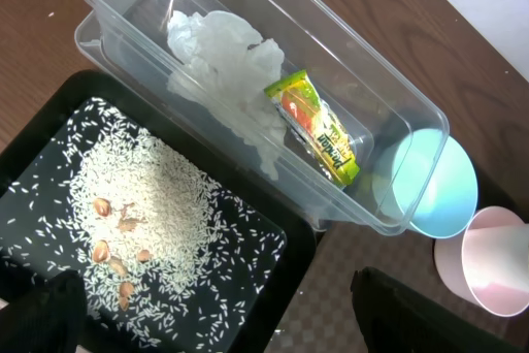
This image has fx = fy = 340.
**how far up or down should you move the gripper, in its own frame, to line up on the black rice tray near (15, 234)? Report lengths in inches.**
Shift 4.1 inches down.

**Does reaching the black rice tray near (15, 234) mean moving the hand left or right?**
Confirmed: left.

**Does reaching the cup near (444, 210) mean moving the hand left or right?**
Confirmed: right.

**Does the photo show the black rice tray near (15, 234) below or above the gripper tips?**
The black rice tray near (15, 234) appears above the gripper tips in the photo.

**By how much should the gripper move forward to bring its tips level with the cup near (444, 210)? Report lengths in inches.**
Approx. 10.0 inches.

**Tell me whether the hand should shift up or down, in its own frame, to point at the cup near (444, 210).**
It's down in the gripper's frame.

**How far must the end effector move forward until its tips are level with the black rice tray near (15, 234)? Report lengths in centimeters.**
Still 15.8 centimeters.

